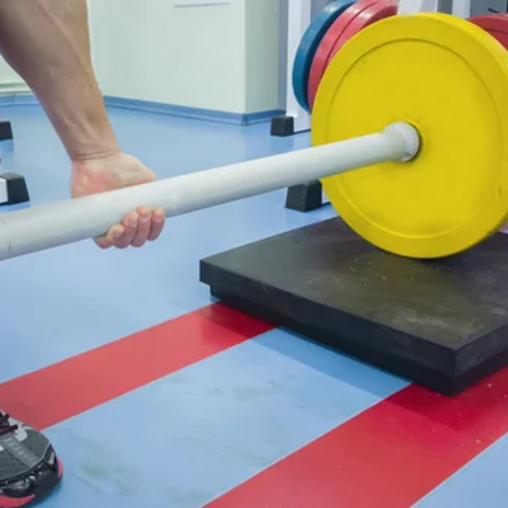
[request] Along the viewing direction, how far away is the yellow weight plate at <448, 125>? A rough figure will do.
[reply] 2.1 m
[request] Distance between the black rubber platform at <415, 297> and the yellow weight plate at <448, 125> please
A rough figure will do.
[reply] 0.3 m
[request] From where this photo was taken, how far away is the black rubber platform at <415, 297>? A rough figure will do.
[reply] 2.1 m
